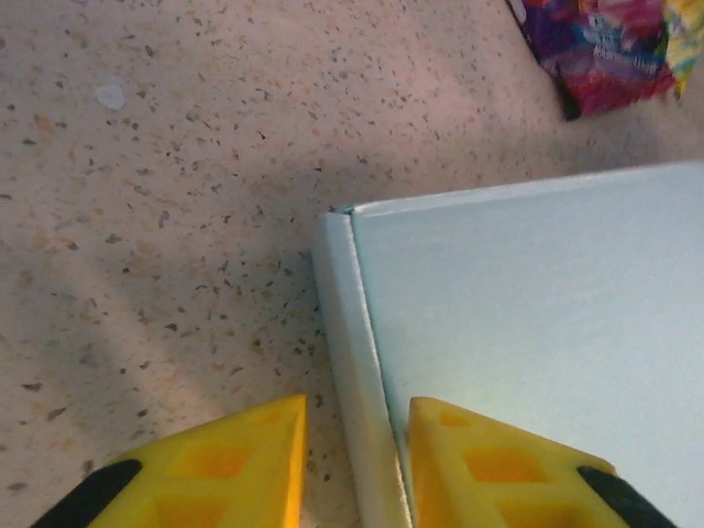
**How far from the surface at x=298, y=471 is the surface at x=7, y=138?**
About 10.2 centimetres

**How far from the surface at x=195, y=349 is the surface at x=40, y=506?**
About 4.4 centimetres

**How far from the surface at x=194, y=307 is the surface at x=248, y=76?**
About 7.9 centimetres

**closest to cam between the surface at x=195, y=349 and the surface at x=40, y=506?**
The surface at x=40, y=506

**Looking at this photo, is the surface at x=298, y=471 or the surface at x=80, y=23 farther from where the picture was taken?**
The surface at x=80, y=23

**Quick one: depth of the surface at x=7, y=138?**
About 10.1 centimetres

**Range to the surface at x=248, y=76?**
About 14.1 centimetres

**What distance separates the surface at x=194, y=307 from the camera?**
About 11.4 centimetres

